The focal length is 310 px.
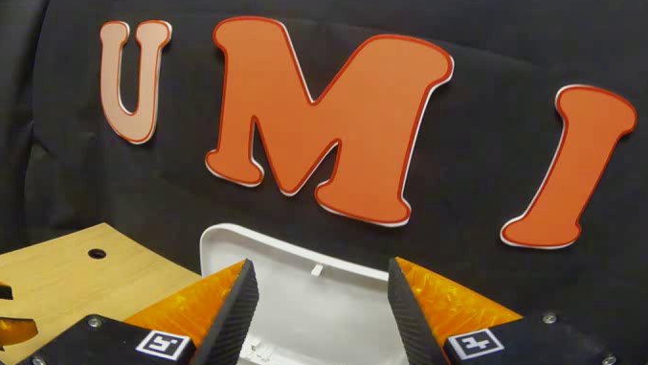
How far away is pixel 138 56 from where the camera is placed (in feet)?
1.541

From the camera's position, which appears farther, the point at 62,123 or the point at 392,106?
the point at 62,123

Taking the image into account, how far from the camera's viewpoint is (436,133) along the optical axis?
37.7 centimetres

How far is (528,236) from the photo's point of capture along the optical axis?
1.304 ft

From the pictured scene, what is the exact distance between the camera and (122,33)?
45.7 centimetres

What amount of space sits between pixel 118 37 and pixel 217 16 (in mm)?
279

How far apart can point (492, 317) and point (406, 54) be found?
0.344 meters

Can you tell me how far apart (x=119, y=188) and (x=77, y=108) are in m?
0.244

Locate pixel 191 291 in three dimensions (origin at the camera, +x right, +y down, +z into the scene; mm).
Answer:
(-56, 56, 118)

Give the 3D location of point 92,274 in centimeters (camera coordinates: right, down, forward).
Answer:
(-55.3, 28.8, 56.2)

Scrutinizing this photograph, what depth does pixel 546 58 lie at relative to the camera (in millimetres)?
289

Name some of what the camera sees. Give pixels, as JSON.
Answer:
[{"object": "raised lid", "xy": [309, 302]}]

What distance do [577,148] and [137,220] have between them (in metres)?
0.887

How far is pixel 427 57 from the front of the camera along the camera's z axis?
0.331 m

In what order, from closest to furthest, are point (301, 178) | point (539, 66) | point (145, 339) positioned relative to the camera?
point (145, 339) → point (539, 66) → point (301, 178)

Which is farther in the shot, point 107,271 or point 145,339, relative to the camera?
point 107,271

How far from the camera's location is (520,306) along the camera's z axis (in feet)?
1.472

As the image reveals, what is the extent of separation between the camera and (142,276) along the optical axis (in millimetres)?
620
